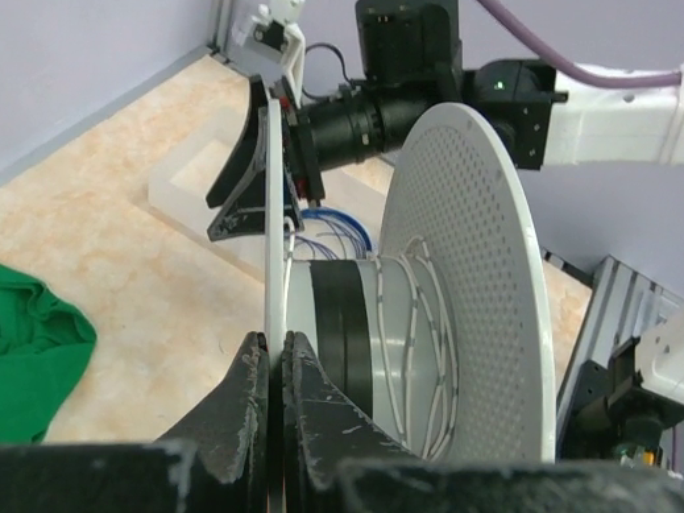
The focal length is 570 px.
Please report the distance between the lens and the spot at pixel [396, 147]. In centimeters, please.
It's about 46.4 cm away.
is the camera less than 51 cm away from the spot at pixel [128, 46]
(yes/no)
no
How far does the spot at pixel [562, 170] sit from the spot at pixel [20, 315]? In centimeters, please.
74.3 cm
